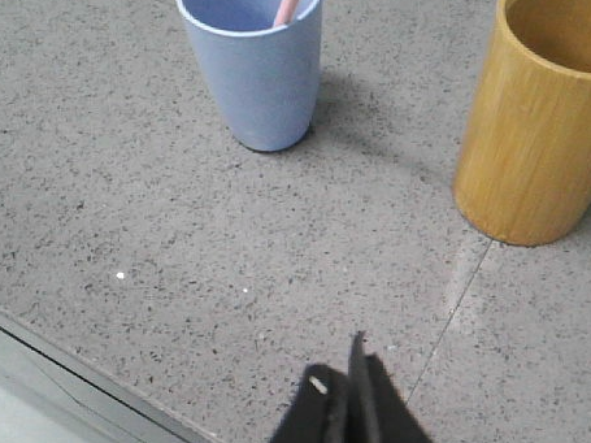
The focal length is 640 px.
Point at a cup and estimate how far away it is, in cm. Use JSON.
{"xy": [261, 68], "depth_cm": 34.1}
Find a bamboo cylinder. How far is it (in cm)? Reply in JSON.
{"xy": [585, 39], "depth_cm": 33.4}
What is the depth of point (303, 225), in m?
0.387
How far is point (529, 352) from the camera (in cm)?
34.0
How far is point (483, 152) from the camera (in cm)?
33.7
